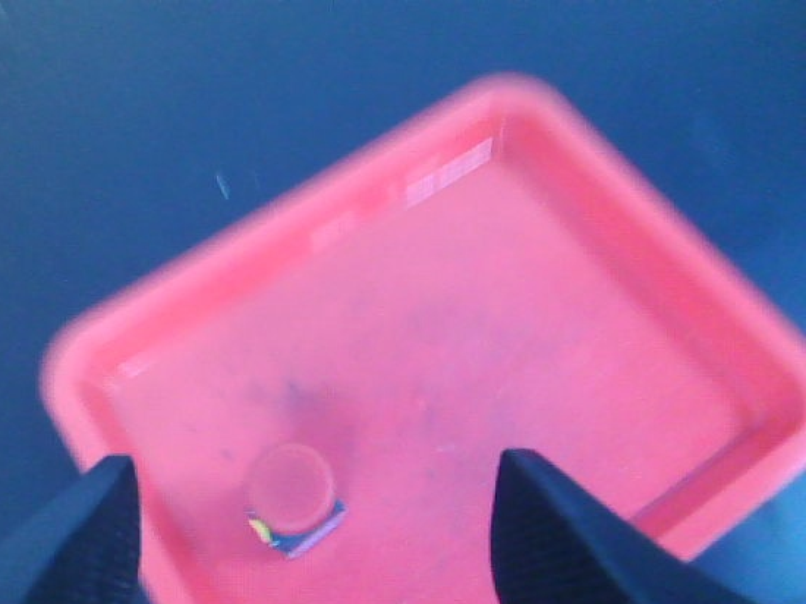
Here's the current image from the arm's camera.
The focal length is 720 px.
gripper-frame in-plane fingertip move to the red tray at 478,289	right 3.8 inches / down 2.6 inches
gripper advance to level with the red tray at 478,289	11.7 inches
